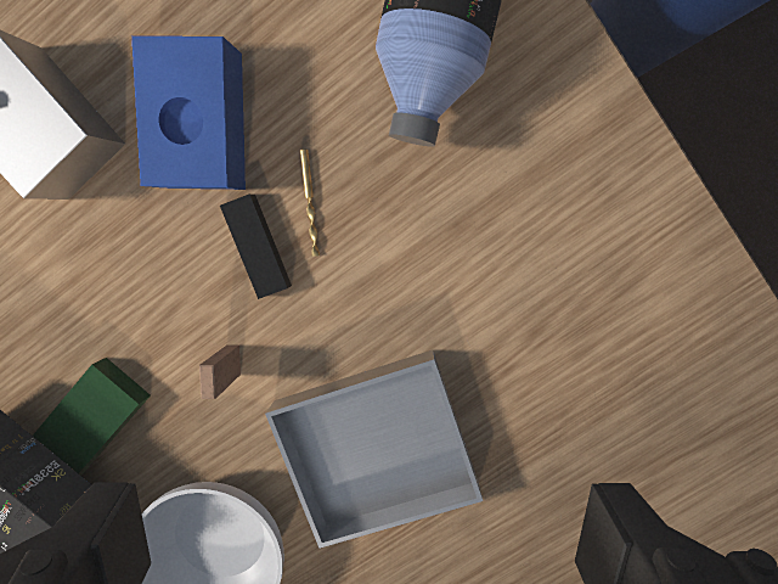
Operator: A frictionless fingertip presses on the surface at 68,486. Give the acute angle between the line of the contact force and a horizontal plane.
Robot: Around 18 deg.
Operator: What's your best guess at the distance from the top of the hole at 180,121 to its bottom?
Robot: Around 0.8 centimetres.
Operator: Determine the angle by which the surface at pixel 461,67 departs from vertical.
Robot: Around 39 deg.
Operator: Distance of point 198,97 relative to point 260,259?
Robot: Around 11.0 centimetres.
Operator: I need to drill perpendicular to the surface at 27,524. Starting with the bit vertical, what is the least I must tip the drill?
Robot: Around 18 deg.
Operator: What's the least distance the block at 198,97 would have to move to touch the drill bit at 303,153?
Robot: Around 4.0 centimetres.
